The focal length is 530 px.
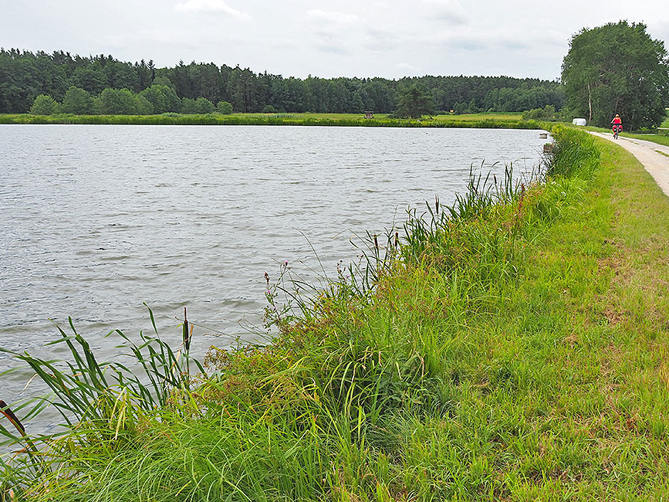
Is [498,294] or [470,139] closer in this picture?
[498,294]

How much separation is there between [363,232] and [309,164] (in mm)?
16700

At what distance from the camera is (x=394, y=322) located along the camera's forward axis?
4.62 metres

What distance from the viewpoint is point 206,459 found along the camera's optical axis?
9.23ft

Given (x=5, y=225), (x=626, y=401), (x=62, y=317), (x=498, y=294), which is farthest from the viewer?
(x=5, y=225)

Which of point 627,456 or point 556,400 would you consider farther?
point 556,400

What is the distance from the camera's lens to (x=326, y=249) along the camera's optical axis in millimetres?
10554

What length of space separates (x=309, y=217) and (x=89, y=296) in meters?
6.79

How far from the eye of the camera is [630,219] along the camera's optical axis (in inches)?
337

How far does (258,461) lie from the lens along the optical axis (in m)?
3.01

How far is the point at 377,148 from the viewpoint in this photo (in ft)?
136

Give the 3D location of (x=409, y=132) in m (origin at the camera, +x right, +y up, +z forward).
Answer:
(10.82, 17.14, 77.38)

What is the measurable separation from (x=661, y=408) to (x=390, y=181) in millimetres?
18501

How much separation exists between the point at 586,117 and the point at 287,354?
2801 inches

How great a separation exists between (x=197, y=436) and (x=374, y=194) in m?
15.6

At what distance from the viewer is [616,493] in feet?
9.03

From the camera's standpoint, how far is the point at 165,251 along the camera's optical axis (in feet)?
35.1

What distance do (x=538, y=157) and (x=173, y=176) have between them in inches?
766

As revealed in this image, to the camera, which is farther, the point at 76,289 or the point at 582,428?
the point at 76,289

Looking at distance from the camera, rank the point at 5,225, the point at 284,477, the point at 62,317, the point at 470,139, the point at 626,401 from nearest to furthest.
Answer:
the point at 284,477
the point at 626,401
the point at 62,317
the point at 5,225
the point at 470,139

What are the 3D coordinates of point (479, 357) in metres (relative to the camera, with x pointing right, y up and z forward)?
(1.16, -0.86, 4.29)

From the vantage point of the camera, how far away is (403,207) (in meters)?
15.7

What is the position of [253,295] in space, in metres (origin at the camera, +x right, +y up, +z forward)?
(-1.23, -0.67, 8.09)
